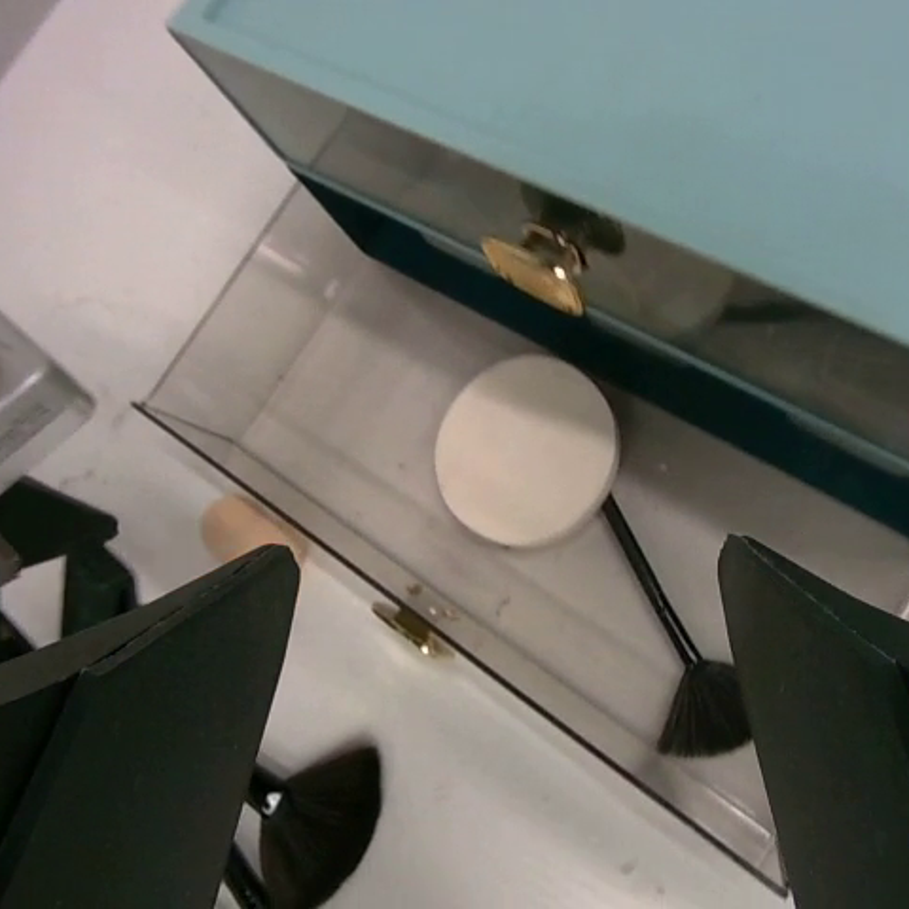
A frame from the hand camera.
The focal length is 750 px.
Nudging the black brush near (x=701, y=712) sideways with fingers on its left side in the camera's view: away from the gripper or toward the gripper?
away from the gripper
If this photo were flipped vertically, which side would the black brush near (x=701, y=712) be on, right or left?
right
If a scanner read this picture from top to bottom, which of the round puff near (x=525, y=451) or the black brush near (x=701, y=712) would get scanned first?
the round puff
